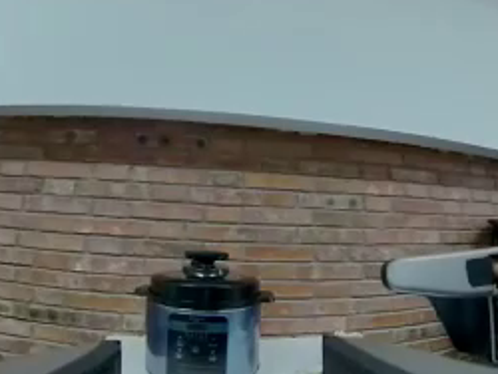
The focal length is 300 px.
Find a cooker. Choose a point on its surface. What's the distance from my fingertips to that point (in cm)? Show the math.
Where the fingertips would meet: at (248, 333), depth ≈ 11.0 cm
Cooker: at (204, 327), depth ≈ 51.2 cm
Ahead = object depth - fingertip depth = 51.2 - 11.0 = 40.2 cm
Right of the fingertips ≈ -5.0 cm
Down from the fingertips ≈ 18.3 cm
Straight-line distance = √(ahead² + right² + down²) = √(40.2² + (-5.0)² + 18.3²) = 44.5 cm
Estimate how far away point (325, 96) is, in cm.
89.5
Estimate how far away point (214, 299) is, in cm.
53.7
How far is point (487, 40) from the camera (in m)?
1.061
